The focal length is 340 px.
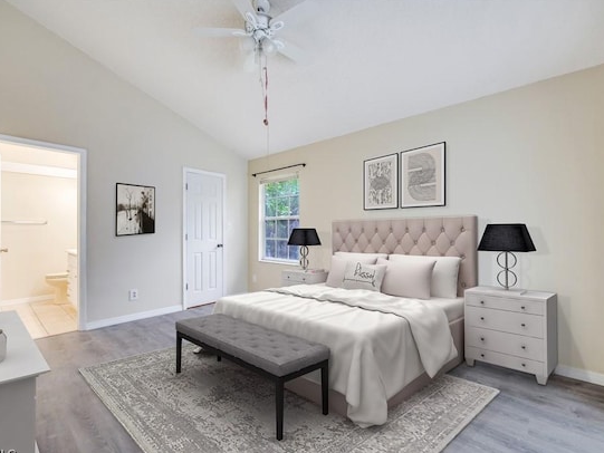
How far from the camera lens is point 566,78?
2.82 metres

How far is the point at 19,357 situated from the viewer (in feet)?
5.39

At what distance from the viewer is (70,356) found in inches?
124

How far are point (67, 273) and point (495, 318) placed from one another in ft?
19.4

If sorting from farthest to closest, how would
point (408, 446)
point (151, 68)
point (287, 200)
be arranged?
1. point (287, 200)
2. point (151, 68)
3. point (408, 446)

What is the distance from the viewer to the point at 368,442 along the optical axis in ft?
6.08

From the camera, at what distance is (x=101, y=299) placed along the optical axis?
409 cm

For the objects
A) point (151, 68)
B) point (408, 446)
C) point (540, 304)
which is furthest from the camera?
point (151, 68)

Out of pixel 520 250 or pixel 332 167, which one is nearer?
pixel 520 250

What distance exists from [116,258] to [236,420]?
3001 mm

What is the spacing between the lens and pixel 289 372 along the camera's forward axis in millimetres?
1892

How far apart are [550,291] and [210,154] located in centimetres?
458

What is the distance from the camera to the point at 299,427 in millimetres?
1992

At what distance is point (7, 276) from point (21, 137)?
9.56 feet

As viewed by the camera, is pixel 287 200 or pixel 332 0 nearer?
pixel 332 0

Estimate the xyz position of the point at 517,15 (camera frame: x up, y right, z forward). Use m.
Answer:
(1.48, 1.50, 2.42)

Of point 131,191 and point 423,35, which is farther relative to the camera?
point 131,191

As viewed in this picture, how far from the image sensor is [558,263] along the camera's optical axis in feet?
9.30

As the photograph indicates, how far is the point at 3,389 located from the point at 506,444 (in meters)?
2.47

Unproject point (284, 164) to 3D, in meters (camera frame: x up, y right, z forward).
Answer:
(0.96, -0.28, 5.31)

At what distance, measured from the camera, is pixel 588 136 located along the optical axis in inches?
107

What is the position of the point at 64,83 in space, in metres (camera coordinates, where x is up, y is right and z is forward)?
(1.61, -2.68, 3.82)

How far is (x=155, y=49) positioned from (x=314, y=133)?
2.08m
